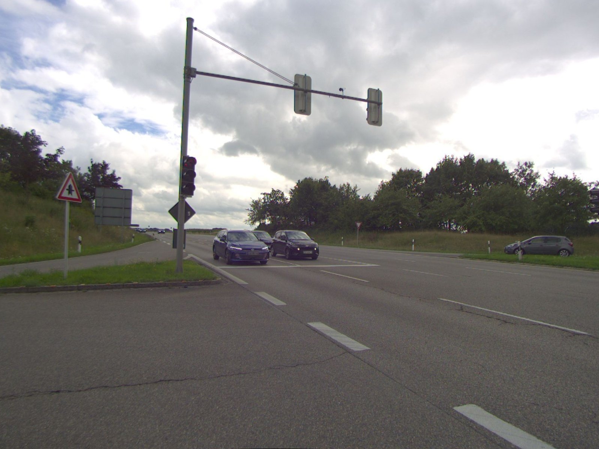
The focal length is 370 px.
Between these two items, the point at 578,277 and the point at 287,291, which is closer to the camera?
the point at 287,291

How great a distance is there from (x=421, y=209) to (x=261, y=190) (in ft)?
117

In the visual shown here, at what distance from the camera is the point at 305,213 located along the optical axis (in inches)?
2588

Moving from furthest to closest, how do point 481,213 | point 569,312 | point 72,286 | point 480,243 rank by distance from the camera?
1. point 481,213
2. point 480,243
3. point 72,286
4. point 569,312

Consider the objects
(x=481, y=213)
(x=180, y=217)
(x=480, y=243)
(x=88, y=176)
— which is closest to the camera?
(x=180, y=217)

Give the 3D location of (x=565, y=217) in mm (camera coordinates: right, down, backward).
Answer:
(26048, -679, -37733)

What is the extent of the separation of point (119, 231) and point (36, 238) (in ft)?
72.9

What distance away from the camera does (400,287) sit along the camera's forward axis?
9624 millimetres

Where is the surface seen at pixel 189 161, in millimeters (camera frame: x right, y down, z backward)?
(-3246, -1803, -10737)

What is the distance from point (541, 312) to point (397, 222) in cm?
5534

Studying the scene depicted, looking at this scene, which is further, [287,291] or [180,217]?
[180,217]

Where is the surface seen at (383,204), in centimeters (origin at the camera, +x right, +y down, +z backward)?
(1118, -252, -5032)

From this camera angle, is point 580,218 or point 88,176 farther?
point 88,176

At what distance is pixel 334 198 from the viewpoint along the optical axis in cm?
6327

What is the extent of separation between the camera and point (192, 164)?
35.2 feet

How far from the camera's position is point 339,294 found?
852 centimetres

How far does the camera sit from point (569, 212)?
3533cm

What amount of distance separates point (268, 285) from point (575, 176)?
3888 cm

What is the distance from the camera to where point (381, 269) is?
45.5 ft

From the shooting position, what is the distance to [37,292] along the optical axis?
771 centimetres

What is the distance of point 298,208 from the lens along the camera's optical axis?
63.4 meters

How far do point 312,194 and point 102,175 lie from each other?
108 feet

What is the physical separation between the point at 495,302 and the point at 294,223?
6259cm
